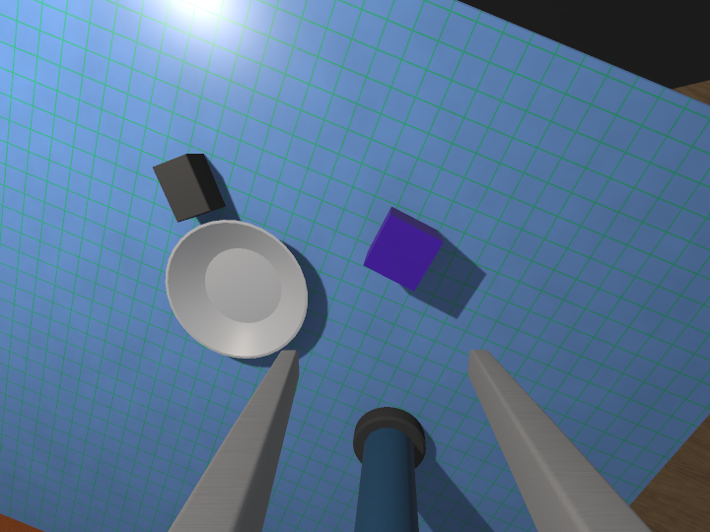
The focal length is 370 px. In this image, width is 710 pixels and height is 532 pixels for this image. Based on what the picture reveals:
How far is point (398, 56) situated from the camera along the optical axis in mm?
348

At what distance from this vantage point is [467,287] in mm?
405

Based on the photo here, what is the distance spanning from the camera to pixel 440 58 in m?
0.34

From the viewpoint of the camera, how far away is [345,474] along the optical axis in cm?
49.9

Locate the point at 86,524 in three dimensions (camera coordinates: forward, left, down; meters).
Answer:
(0.588, 0.427, 0.412)

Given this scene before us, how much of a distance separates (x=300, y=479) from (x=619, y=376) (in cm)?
42.1

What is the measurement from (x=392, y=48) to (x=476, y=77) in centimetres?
8.3

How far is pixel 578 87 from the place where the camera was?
0.34 m

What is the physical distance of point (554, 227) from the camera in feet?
1.24

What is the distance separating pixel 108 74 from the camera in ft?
1.26

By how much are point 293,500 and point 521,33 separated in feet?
2.04

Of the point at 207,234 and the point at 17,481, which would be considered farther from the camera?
the point at 17,481

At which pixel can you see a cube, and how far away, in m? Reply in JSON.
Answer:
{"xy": [403, 249], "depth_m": 0.345}

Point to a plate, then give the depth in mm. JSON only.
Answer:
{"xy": [236, 289], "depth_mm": 434}

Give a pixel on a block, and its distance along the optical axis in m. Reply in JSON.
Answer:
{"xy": [188, 186], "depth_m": 0.370}

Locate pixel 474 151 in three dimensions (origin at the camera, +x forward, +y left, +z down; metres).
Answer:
(0.365, -0.118, -0.113)

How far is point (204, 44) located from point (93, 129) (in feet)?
0.52

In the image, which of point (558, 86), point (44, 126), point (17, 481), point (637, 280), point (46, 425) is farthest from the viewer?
point (17, 481)

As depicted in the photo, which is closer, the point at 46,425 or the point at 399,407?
the point at 399,407

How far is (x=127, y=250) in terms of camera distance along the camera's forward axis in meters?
0.44
